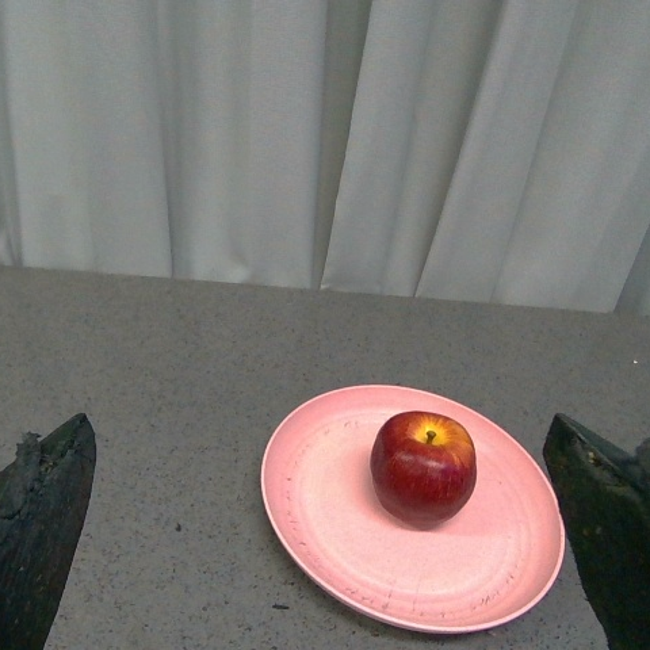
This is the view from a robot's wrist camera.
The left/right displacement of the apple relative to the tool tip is 10.2 centimetres to the right.
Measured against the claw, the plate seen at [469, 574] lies right.
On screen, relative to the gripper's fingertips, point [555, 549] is lower.
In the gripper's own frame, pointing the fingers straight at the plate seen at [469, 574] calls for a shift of 13.6 centimetres to the right and 27.3 centimetres down.
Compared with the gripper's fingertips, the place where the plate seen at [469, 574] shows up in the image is lower.
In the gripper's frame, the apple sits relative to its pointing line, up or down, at 19.7 centimetres down.
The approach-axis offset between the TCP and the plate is 16.5 centimetres.
